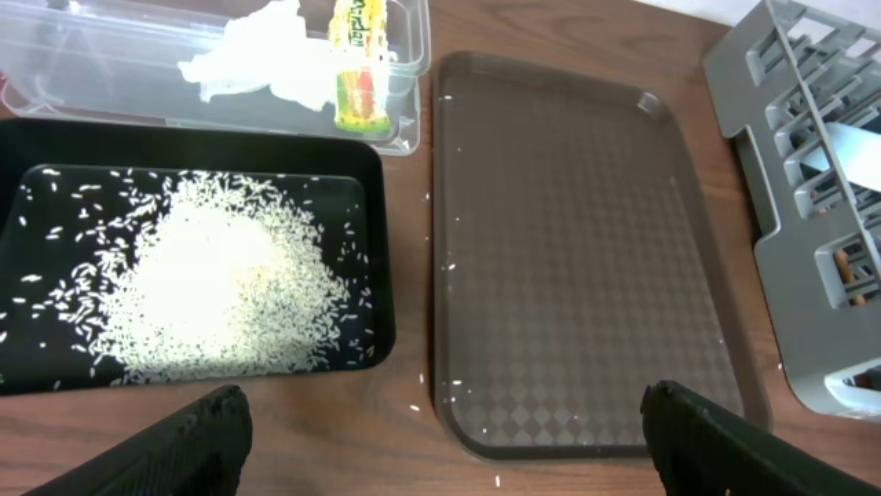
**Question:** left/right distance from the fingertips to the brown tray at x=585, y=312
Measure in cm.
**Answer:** I'd say 12.6 centimetres right.

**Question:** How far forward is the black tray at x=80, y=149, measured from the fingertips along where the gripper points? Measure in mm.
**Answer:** Still 255 millimetres.

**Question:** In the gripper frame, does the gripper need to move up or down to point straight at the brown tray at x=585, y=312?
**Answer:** Move down.

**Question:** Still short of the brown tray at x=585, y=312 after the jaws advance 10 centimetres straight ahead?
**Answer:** yes

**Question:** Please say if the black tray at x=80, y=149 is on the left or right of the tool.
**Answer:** Left, as far as I can tell.

